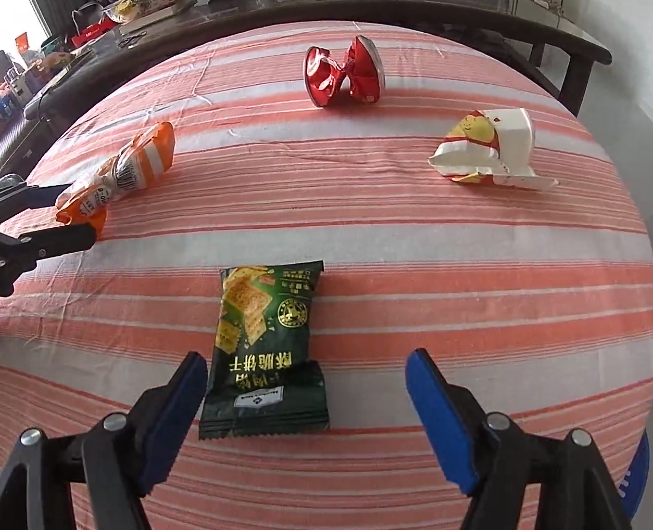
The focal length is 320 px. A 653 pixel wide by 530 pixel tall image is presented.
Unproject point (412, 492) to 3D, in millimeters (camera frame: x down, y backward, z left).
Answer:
(94, -106, -38)

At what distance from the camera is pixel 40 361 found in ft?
0.47

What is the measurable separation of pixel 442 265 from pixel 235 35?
481mm

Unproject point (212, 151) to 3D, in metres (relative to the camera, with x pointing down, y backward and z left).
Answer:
(-0.089, -0.227, 0.087)

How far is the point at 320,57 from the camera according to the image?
199 millimetres

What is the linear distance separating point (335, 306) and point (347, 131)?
0.14 metres

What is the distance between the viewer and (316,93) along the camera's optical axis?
219 millimetres

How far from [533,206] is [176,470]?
25.5cm

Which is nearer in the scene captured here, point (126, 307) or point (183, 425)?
point (183, 425)

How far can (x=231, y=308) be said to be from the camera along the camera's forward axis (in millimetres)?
142

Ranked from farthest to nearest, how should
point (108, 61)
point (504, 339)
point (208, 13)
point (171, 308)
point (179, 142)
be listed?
point (208, 13)
point (108, 61)
point (179, 142)
point (171, 308)
point (504, 339)

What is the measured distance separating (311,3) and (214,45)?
0.17 meters

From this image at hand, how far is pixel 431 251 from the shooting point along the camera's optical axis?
0.17 metres

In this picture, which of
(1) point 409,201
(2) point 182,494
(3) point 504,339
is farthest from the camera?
(1) point 409,201

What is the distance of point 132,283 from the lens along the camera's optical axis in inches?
6.63

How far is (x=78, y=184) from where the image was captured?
0.18m

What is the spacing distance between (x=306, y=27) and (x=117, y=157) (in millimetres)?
354

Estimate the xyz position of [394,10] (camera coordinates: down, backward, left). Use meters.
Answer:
(-0.411, -0.387, -0.118)

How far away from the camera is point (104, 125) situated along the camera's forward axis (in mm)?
291

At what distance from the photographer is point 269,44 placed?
13.77 inches

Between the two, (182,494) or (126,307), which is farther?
(126,307)

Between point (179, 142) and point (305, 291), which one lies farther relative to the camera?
point (179, 142)

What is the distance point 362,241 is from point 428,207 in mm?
48
